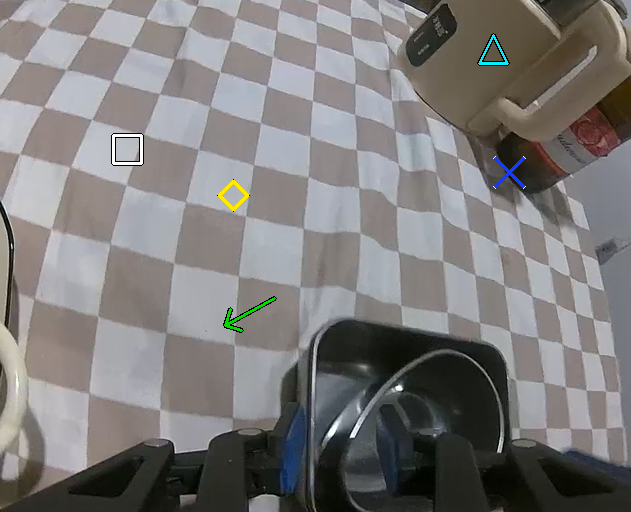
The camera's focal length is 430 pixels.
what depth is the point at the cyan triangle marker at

I'd say 0.319 m.

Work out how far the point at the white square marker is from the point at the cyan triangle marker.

Around 0.299 m, point to point.

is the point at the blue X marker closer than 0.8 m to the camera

yes

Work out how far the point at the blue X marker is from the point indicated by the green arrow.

Looks like 0.327 m.

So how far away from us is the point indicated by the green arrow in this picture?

Roughly 0.225 m from the viewpoint.

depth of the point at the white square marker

Its depth is about 0.242 m.

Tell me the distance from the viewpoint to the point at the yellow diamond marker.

0.260 m, roughly.

